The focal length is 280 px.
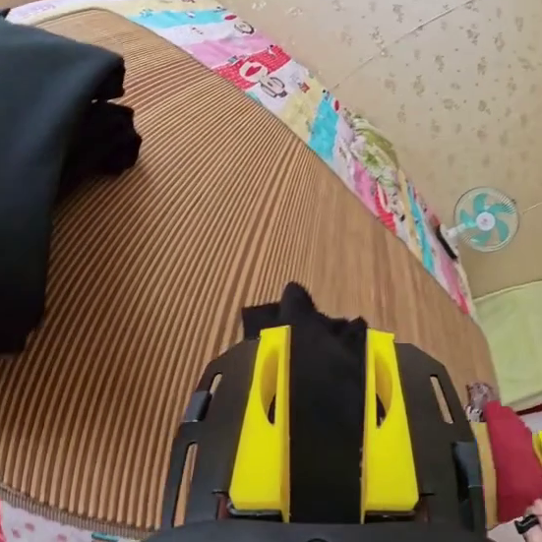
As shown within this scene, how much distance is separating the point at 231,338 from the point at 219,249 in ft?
0.494

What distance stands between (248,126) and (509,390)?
108.97 inches

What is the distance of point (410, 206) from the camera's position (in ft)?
5.013

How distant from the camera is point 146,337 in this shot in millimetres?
309

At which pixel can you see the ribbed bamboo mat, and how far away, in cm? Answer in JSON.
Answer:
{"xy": [190, 278], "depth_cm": 39.1}

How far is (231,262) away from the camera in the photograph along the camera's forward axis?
45.5 cm

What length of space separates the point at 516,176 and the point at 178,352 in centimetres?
233.4

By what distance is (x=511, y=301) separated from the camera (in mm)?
2085

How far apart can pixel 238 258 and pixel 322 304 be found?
7.54 inches

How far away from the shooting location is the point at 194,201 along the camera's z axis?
18.69 inches

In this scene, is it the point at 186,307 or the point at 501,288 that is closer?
the point at 186,307

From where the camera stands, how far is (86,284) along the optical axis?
0.983ft

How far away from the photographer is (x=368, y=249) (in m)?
0.830

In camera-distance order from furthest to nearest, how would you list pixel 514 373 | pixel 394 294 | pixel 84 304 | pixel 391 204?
pixel 514 373
pixel 391 204
pixel 394 294
pixel 84 304

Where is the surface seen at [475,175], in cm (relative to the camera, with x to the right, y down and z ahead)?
(139.1, -77.3, 160.6)

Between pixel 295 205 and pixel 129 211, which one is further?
pixel 295 205

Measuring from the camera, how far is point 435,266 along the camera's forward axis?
50.99 inches

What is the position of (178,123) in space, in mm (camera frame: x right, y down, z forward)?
(-205, -316, 555)
